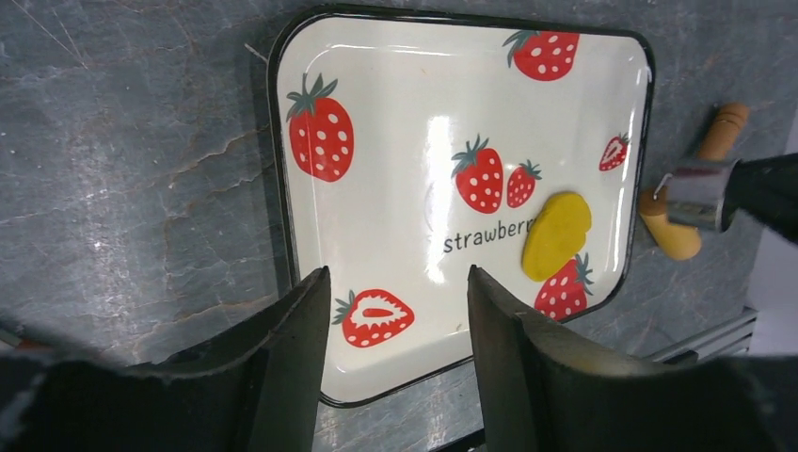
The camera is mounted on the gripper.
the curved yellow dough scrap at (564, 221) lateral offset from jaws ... 14.8 centimeters to the right
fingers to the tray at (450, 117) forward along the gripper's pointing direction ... 16.8 centimeters
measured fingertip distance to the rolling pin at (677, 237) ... 41.2 centimeters
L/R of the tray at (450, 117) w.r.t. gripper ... right
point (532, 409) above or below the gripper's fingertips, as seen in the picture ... below
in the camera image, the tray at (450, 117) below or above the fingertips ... above
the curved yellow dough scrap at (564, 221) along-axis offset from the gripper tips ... 16.0 centimeters
